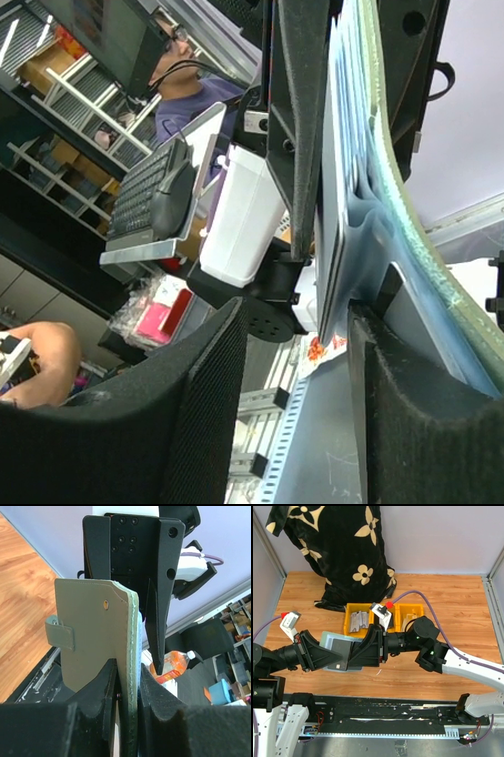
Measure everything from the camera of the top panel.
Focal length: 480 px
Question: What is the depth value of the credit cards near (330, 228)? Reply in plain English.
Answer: Roughly 13.4 cm.

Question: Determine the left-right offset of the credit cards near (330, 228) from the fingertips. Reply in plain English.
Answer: It's 0.9 cm right.

